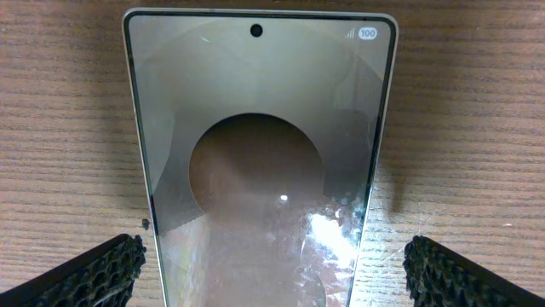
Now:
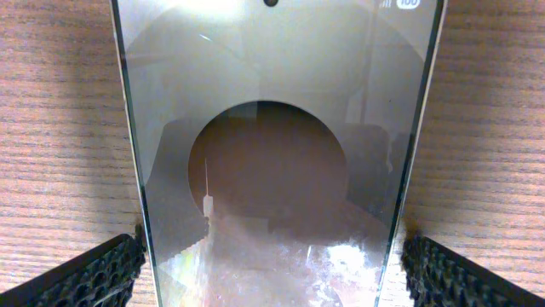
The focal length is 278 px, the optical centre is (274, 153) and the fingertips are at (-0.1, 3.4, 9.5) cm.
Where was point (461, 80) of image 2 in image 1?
[418, 93]
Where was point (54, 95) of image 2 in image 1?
[71, 107]
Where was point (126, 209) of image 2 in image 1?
[134, 205]
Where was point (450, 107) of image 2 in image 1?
[411, 116]
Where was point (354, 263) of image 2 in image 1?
[331, 248]
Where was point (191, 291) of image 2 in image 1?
[192, 276]
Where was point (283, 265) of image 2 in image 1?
[271, 251]
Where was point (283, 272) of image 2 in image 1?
[271, 258]
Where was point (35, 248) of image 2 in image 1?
[53, 241]
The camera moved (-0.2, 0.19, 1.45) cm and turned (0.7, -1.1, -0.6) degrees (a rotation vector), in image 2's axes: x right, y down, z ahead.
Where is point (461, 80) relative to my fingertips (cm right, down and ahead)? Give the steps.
In image 1: (418, 93)
Lens distortion: small
Corrected for the turn = (418, 93) rotated by (-0.7, 1.1, 0.6) degrees = (425, 97)
Shift in x = 425 − 461 = -36 px
Pixels from centre = 425 − 274 = 151 px
Depth = (focal length × move right − pixels from centre × move ahead) / shift = (278 × (-0.2) − 151 × 1.45) / (-36) = (-55.6 − 218.95) / (-36) = -274.55 / (-36) = 7.6 cm
Right of the camera = (x − centre x) × depth / focal length = (461 − 274) × 7.6 / 278 = 5.1 cm
Down from the camera = (y − centre y) × depth / focal length = (80 − 153) × 7.6 / 278 = -2.0 cm
From the fingertips = (right, down, depth) − fingertips = (5.1, -2.0, 7.6) − (-0.1, 3.4, 9.5) = (5.2, -5.4, -1.9) cm
Between the fingers? no
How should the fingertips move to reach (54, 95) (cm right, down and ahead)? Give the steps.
In image 1: (71, 107)
Lens distortion: small
Corrected for the turn = (71, 107) rotated by (-0.7, 1.1, 0.6) degrees = (80, 109)
Shift in x = 80 − 54 = 26 px
Pixels from centre = 80 − 274 = -194 px
Depth = (focal length × move right − pixels from centre × move ahead) / shift = (278 × (-0.2) − (-194) × 1.45) / 26 = (-55.6 − (-281.3)) / 26 = 225.7 / 26 = 8.7 cm
Right of the camera ≈ -7.0 cm
Down from the camera ≈ -1.9 cm
From the fingertips = (right, down, depth) − fingertips = (-7.0, -1.9, 8.7) − (-0.1, 3.4, 9.5) = (-6.9, -5.3, -0.8) cm
Between the fingers? no
